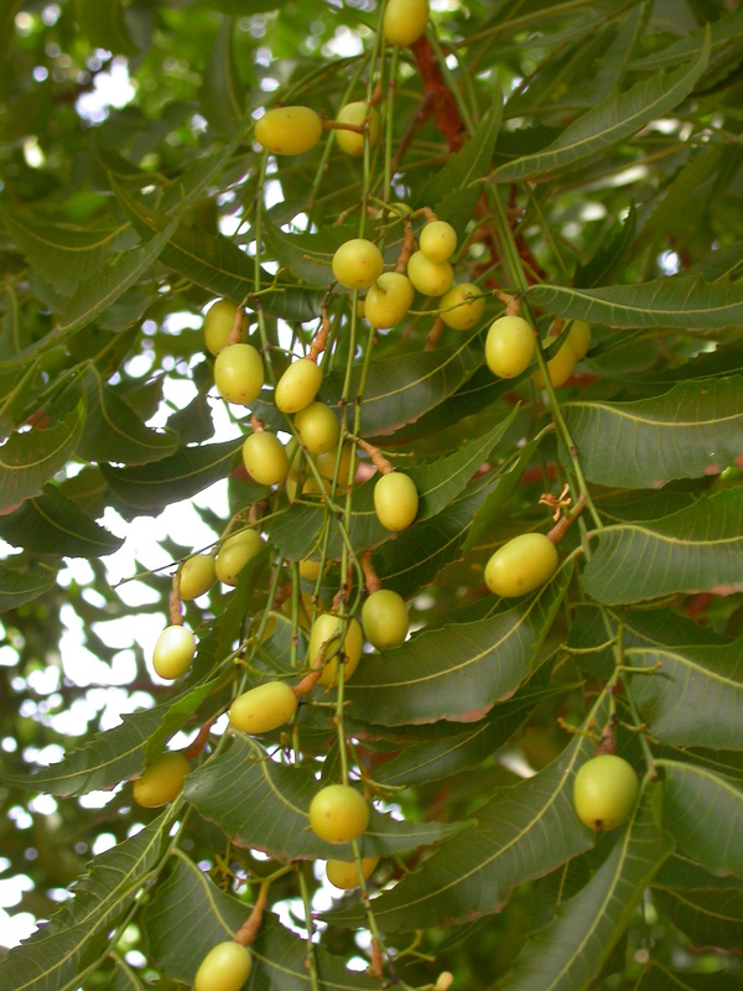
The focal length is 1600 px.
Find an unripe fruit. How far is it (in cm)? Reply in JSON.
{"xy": [604, 792], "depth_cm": 32.0}
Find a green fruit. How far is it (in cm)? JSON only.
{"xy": [334, 646], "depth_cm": 35.8}
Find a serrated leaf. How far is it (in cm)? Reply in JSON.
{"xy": [287, 808], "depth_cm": 34.3}
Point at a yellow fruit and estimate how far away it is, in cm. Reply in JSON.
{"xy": [521, 565], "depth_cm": 35.8}
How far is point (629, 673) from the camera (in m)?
0.349
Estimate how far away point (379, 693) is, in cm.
36.1
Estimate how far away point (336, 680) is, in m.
0.359
